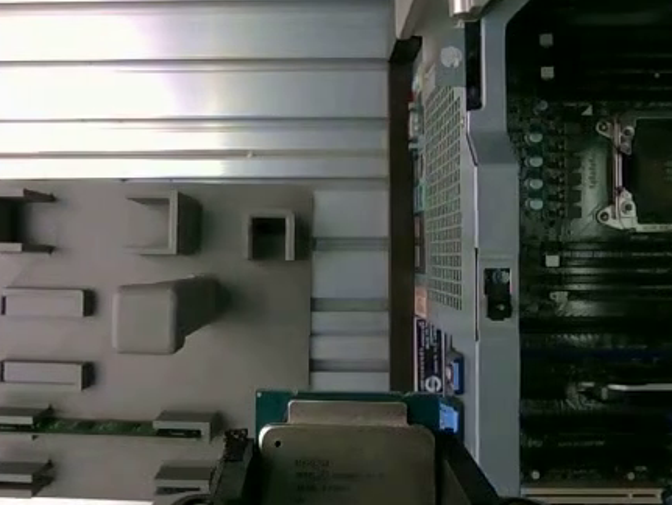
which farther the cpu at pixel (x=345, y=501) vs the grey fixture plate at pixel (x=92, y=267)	The grey fixture plate
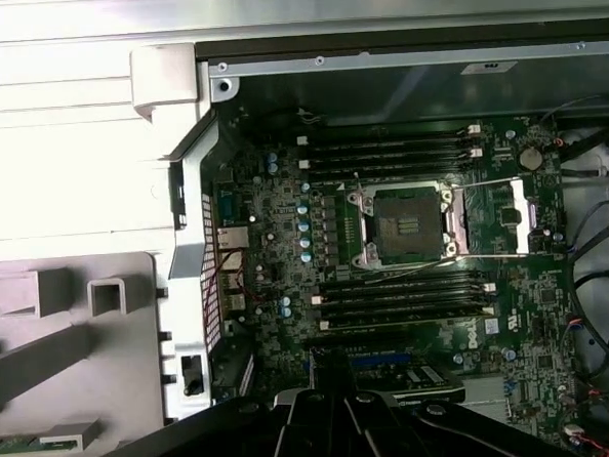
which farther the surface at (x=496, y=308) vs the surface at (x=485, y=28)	The surface at (x=496, y=308)
